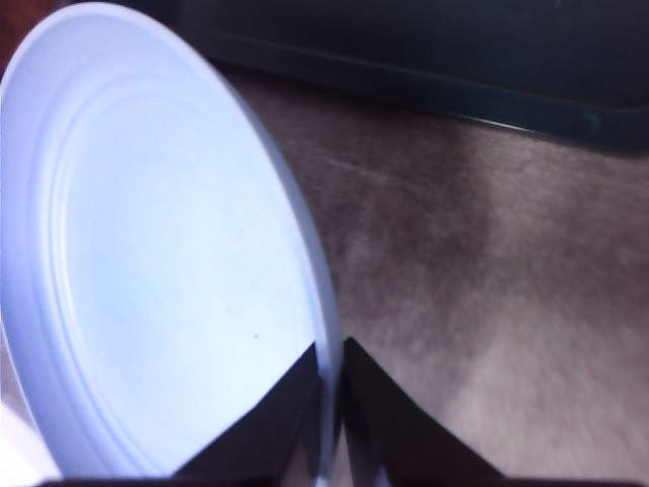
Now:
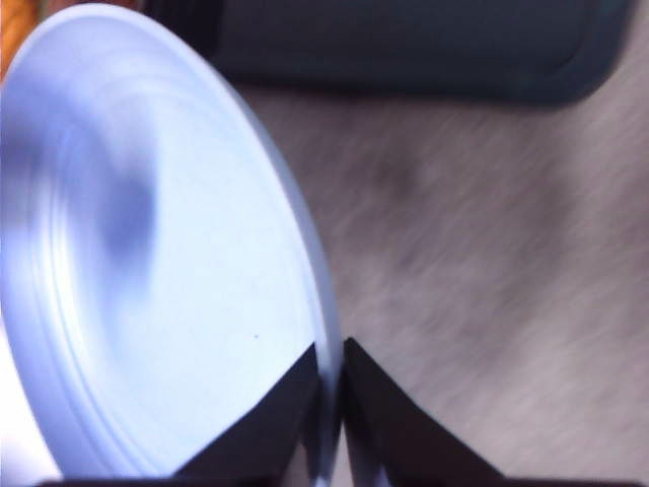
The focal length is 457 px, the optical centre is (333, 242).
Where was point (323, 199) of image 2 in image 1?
hidden
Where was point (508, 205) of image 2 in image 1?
[549, 289]
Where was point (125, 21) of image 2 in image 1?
moved
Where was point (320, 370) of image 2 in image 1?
on the gripper
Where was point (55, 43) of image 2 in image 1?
moved
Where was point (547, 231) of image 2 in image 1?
[601, 334]
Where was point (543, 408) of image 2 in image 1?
out of view
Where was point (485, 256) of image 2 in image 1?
[510, 353]
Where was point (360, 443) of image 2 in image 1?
on the gripper
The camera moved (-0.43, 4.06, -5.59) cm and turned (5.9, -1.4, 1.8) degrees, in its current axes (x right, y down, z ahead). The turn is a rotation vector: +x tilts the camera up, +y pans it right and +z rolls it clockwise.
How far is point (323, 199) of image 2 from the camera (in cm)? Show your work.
Same point in image 1: hidden, so can't triangulate
Depth ~ 23.1 cm
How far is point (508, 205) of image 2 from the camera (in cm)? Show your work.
Same point in image 1: (549, 289)
Lens distortion: small
Corrected for the turn = (549, 289) rotated by (-5.9, 1.4, -1.8) degrees = (568, 331)
Disparity in y = 331 - 205 = 126 px
Pixels from centre = 331 - 242 = 89 px
Depth = (focal length * move down - pixels from centre * move ahead) / disparity = (457 * 4.06 - 89 * (-5.59)) / 126 = (1855.42 - (-497.51)) / 126 = 2352.93 / 126 = 18.7 cm
